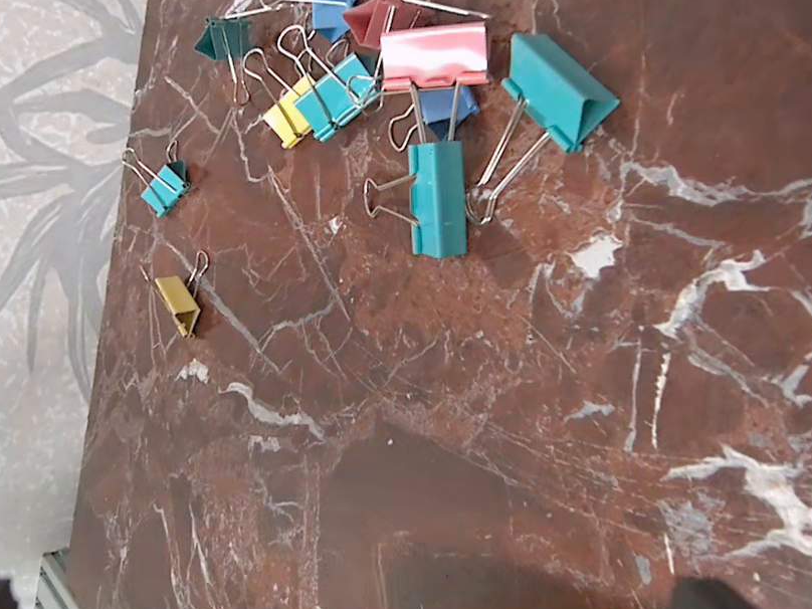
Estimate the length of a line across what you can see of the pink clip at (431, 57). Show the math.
Physical span ≈ 5.0 cm
Opposite edges: (381, 62), (486, 52)
Apparent span = √((486 − 381)² + (62 − 52)²) = 105 px
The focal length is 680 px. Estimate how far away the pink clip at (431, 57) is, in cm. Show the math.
Distance = focal length × physical span / apparent span = 680 × 5.0 / 105 = 32.4 cm
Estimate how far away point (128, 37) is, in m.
0.773
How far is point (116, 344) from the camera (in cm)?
65.5
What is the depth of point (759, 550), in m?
0.215
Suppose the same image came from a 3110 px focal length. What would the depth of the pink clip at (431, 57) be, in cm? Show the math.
Distance = focal length × physical span / apparent span = 3110 × 5.0 / 105 = 148.1 cm
